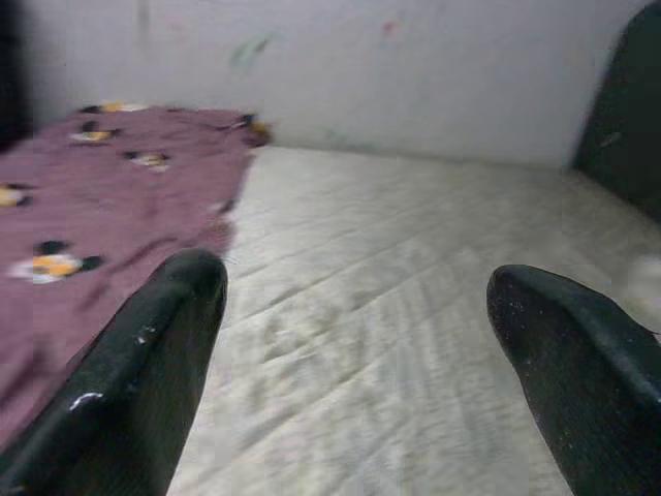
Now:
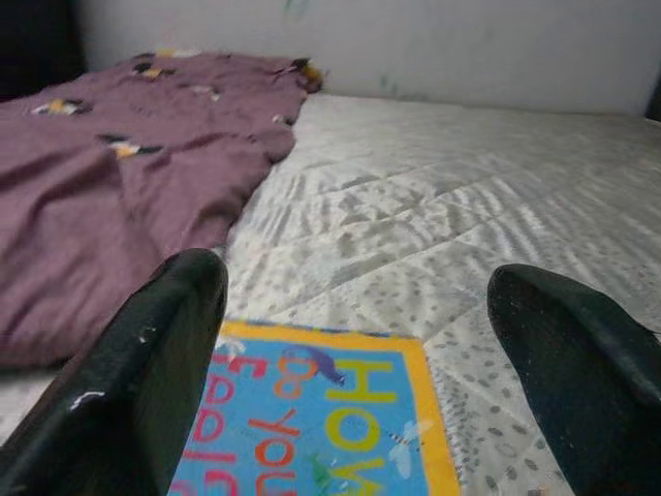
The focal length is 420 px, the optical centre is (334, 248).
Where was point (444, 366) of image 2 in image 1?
out of view
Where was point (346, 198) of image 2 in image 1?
[267, 325]
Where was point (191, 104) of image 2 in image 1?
[135, 185]
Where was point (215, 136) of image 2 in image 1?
[155, 243]
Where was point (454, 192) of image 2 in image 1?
[368, 307]
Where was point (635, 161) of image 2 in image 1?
[544, 242]
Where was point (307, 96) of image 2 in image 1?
[254, 152]
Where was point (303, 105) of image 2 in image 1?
[248, 168]
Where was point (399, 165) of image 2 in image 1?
[324, 267]
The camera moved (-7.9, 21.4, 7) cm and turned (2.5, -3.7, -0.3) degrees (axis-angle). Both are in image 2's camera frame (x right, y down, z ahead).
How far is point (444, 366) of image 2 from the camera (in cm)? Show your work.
Same point in image 1: out of view, so can't triangulate
Estimated depth: about 30.7 cm
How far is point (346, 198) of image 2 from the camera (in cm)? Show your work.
Same point in image 1: (267, 325)
Lens distortion: small
Corrected for the turn = (267, 325) rotated by (-2.5, 3.7, 0.3) degrees = (294, 343)
Parallax in y = 343 - 198 = 145 px
Pixels from centre = 343 - 248 = 95 px
Depth = (focal length * move down - pixels from centre * move ahead) / parallax = (420 * 21.4 - 95 * 7) / 145 = (8988 - 665) / 145 = 8323 / 145 = 57.4 cm
